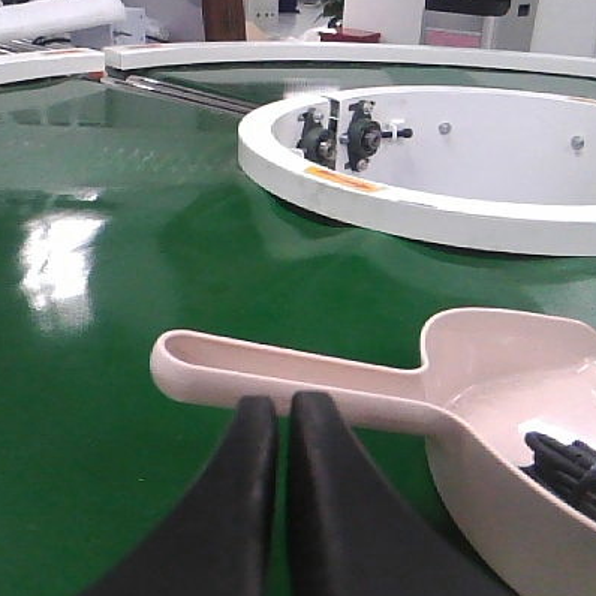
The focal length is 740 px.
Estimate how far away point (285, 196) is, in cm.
71.7
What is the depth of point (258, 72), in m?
1.47
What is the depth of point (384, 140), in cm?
111.9
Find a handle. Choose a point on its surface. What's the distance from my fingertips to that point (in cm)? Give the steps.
Where the fingertips would meet: at (282, 443), depth ≈ 12.0 cm
Handle: at (202, 369), depth ≈ 27.4 cm
Forward = object depth - fingertip depth = 27.4 - 12.0 = 15.4 cm
Right of the fingertips ≈ -2.9 cm
Down from the fingertips ≈ 1.1 cm
Straight-line distance = sqrt(forward^2 + right^2 + down^2) = sqrt(15.4^2 + (-2.9)^2 + 1.1^2) = 15.7 cm
